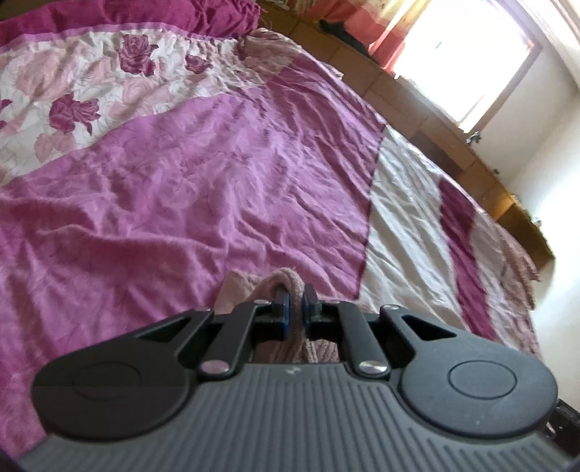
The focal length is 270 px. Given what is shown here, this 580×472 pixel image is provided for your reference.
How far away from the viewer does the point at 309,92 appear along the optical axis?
2.491ft

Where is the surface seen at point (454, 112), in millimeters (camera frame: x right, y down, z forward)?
(1663, -1149, 2272)

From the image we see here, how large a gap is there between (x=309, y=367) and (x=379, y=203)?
0.574 metres

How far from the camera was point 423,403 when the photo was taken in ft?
0.142

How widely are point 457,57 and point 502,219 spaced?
64.15 inches

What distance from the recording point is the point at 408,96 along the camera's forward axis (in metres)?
1.872

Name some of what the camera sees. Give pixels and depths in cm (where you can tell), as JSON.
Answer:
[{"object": "bed", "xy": [181, 189], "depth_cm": 31.1}, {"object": "cardigan", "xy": [286, 281]}]

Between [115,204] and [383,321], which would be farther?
[115,204]

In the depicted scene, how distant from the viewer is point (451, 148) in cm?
200.0

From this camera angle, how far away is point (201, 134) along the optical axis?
40.2 centimetres

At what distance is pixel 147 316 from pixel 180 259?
0.063 m

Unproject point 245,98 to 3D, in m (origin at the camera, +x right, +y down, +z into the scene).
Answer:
(-0.118, -0.301, 0.602)

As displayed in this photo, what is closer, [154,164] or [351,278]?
[154,164]

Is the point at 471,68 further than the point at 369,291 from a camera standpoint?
Yes

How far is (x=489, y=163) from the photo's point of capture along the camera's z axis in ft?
7.586

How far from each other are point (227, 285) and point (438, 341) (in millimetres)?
210

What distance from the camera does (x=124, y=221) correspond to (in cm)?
23.4

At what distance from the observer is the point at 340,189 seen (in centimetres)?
53.8
